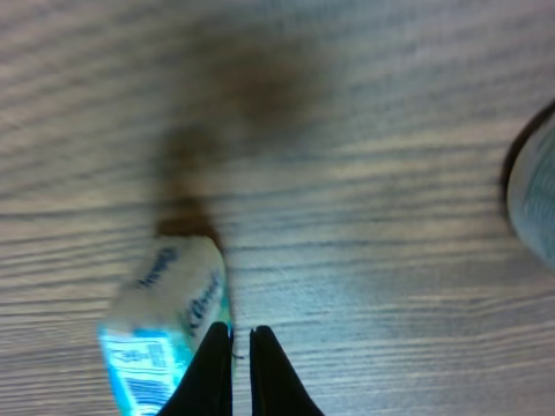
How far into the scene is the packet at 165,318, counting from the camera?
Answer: Approximately 98 mm.
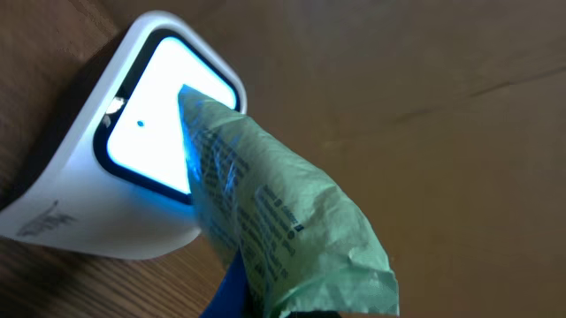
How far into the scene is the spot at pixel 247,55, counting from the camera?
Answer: Approximately 239 mm.
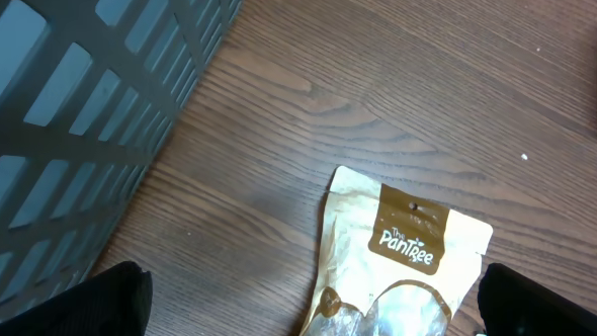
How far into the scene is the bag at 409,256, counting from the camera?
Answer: Approximately 277 mm.
